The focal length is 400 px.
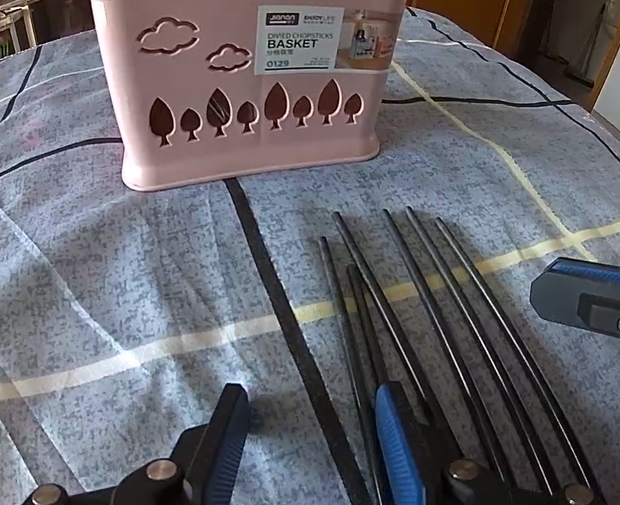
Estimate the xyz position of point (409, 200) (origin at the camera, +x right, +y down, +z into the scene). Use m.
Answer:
(0.051, -0.027, 0.200)

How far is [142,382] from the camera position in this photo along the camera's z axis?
4.85 inches

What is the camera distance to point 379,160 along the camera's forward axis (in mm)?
222

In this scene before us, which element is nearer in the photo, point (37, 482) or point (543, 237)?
point (37, 482)

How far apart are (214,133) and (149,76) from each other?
1.80 inches

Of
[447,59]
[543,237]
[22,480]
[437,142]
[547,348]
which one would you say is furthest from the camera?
[447,59]

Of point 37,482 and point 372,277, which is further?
point 372,277

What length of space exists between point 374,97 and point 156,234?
131 mm

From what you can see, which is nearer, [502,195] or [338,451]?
[338,451]

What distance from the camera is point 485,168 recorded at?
8.98 inches

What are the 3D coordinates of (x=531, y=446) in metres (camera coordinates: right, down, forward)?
(0.082, 0.069, 0.117)

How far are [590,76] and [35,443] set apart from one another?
4.43m

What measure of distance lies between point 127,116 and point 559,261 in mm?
198

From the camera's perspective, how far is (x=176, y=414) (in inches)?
4.62

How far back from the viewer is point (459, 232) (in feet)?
0.62

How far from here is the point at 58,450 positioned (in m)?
0.10

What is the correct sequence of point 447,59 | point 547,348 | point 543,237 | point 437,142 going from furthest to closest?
point 447,59
point 437,142
point 543,237
point 547,348

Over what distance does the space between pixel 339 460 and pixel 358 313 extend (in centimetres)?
5.7

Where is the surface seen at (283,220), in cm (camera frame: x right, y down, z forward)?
(-1.2, -1.5, 18.0)

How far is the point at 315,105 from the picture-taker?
194mm

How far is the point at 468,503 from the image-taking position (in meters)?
0.06

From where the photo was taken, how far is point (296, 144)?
0.21 meters

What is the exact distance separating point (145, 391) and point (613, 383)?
0.20 m
